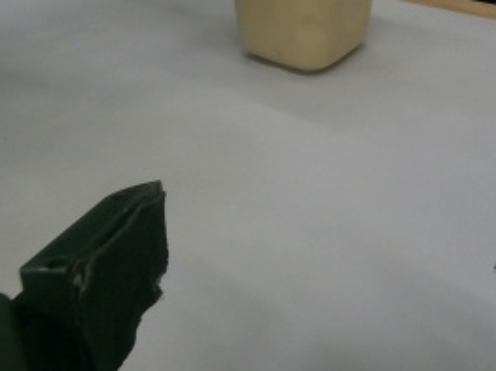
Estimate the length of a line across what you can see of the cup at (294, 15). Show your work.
Real span: about 9.7 cm
Endpoints: (237, 15), (370, 15)
Span in the image = 370 - 237 = 133 px
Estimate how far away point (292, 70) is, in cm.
30.2
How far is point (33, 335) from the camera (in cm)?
6.5
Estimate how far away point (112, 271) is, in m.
0.070
